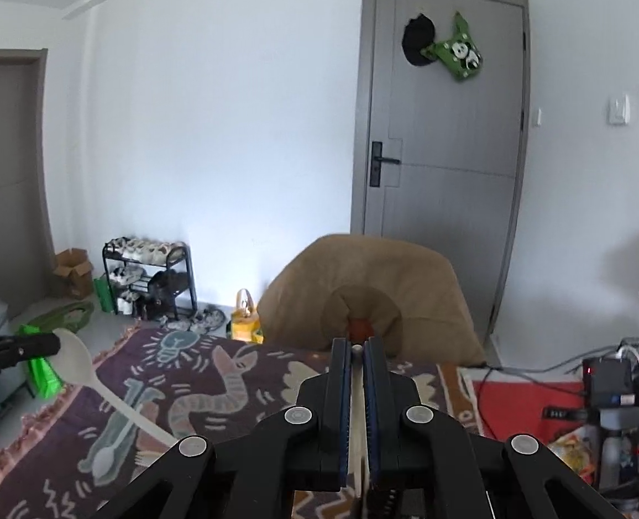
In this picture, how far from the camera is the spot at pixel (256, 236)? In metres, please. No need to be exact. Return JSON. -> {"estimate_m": 1.91}
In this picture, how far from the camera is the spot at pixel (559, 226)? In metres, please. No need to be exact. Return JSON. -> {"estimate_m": 1.06}
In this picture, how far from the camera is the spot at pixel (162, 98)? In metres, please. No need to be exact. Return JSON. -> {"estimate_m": 1.73}
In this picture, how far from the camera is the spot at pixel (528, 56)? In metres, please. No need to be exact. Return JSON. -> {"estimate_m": 1.24}
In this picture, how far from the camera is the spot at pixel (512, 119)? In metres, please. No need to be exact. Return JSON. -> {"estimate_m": 1.39}
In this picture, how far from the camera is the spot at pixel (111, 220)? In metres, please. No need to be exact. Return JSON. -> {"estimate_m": 2.11}
